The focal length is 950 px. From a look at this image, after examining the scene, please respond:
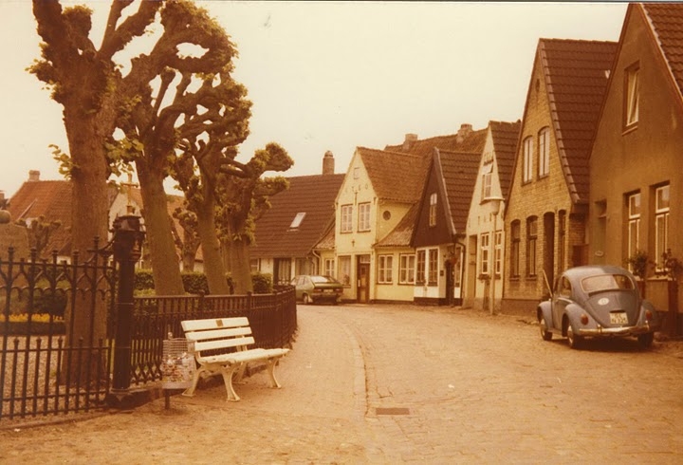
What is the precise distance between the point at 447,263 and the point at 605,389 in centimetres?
3007

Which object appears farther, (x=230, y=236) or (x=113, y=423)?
(x=230, y=236)

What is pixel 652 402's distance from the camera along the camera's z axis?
11312mm

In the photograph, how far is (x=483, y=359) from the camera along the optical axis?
55.4ft

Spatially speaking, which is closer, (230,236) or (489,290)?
(230,236)

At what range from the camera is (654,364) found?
15.5 m

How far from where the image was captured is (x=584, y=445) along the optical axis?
870 centimetres

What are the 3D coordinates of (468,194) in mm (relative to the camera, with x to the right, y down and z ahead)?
(5716, -1734, 42906)

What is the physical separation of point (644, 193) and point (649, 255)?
1482 mm

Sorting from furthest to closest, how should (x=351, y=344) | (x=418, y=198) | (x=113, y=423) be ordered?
1. (x=418, y=198)
2. (x=351, y=344)
3. (x=113, y=423)

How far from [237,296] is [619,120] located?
13372 mm

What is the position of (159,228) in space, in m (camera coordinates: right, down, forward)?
(-3.76, -0.09, 19.69)

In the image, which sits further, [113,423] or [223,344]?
[223,344]

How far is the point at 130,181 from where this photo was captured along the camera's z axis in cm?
1856

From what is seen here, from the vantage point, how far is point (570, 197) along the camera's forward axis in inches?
1091

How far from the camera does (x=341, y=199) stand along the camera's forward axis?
54156 mm

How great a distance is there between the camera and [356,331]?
79.8ft

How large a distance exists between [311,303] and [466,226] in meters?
10.2

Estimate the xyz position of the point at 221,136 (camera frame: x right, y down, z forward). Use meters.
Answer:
(-2.86, -2.30, 22.67)

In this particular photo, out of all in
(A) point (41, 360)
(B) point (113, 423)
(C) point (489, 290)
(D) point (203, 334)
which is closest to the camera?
(B) point (113, 423)

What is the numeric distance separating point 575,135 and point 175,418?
2186 cm

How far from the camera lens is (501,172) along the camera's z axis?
36.2 m

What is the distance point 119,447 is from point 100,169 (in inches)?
187
